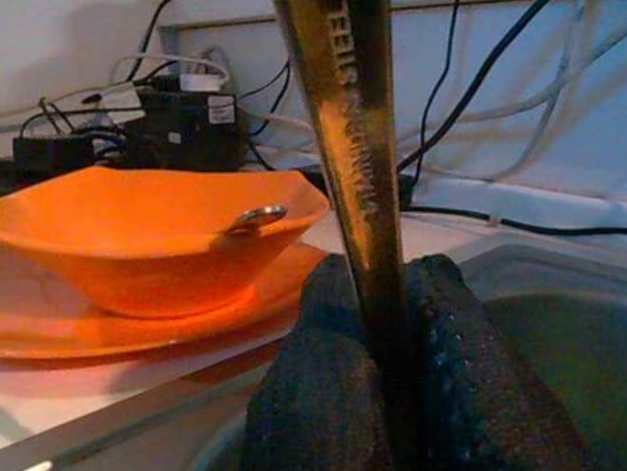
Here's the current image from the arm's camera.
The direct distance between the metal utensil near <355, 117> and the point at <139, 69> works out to eight hundred twenty-three millimetres.
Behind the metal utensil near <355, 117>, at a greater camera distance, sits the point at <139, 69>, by seven hundred forty-five millimetres.
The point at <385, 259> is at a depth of seventy millimetres.
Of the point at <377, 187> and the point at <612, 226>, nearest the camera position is the point at <377, 187>.
